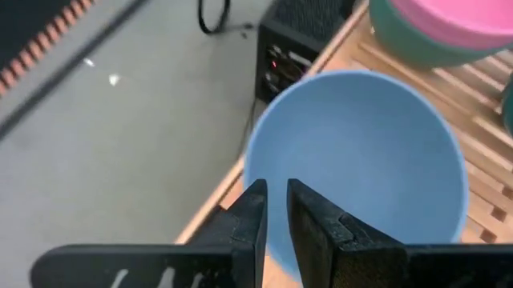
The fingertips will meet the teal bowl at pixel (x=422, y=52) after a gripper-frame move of one hundred forty-two millimetres to the right, fifty-six millimetres up and one hundred fifty-eight millimetres forward.
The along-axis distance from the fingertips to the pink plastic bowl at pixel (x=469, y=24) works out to one hundred twenty-three millimetres.
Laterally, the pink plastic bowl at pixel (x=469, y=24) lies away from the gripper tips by one hundred fifty-two millimetres to the right.
